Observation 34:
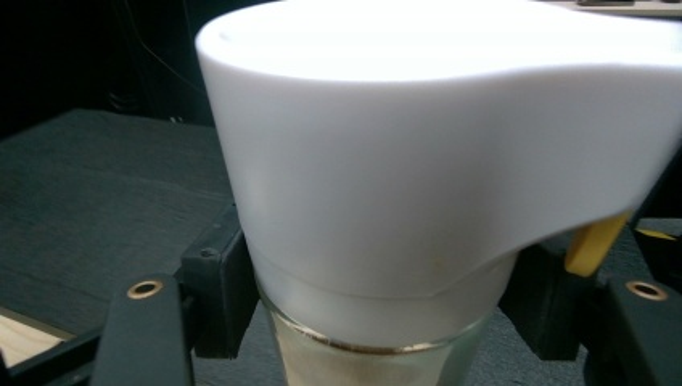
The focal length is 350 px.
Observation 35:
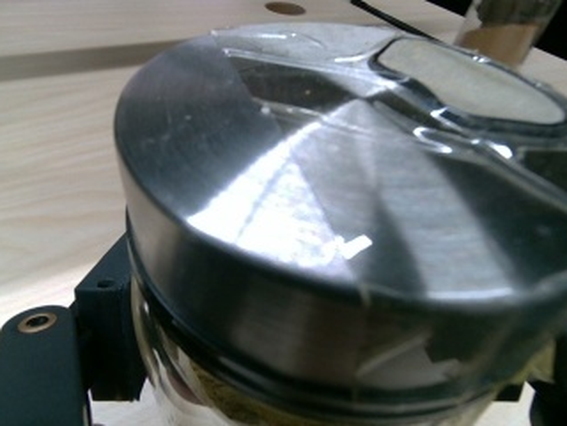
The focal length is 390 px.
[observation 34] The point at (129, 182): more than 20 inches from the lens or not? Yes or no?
yes
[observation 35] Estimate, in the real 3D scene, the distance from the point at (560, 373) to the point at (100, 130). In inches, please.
about 11.3 inches
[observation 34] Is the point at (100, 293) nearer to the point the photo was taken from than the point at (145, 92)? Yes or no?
yes
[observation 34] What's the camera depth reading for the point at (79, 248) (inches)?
about 20.3 inches
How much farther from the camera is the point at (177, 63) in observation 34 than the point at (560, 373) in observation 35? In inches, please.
57.3 inches
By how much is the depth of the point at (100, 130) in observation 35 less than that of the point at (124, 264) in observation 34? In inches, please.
8.5 inches
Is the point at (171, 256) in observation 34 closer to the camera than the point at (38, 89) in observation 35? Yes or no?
no
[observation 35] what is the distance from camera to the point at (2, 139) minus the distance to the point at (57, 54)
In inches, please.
about -3.7 inches
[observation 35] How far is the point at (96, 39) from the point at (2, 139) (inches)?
about 7.0 inches
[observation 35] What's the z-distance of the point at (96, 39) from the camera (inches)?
about 14.8 inches
